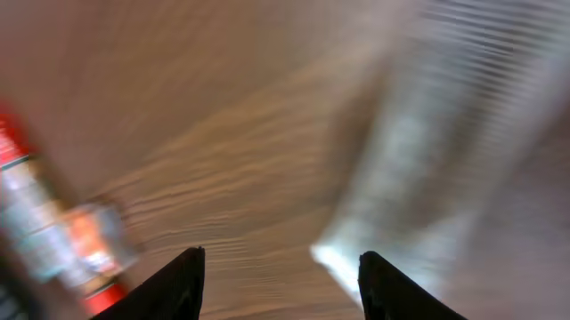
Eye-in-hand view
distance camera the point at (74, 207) Looks like 35.4cm.
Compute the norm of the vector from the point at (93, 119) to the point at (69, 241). About 17.2cm, straight-line.
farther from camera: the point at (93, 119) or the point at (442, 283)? The point at (93, 119) is deeper.
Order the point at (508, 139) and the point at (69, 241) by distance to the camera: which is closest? The point at (508, 139) is nearer.
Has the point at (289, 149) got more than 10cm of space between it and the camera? yes
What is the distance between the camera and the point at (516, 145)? Roughly 12.9cm from the viewpoint.
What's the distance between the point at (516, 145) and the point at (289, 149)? 11.6cm or so.
